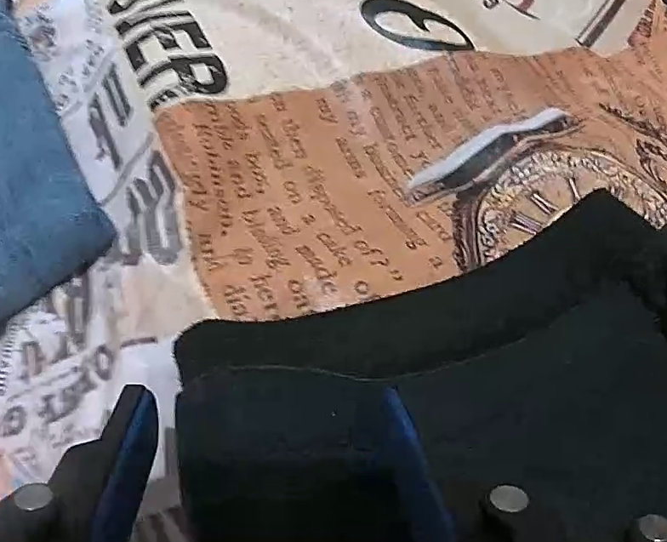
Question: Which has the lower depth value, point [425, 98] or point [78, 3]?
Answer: Point [425, 98]

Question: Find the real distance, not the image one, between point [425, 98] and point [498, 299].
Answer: Approx. 13.6 centimetres

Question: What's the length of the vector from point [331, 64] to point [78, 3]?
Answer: Approx. 19.4 centimetres

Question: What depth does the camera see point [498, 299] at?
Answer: Approx. 15.4 centimetres

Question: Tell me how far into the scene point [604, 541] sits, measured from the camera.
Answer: Approx. 7.0 centimetres

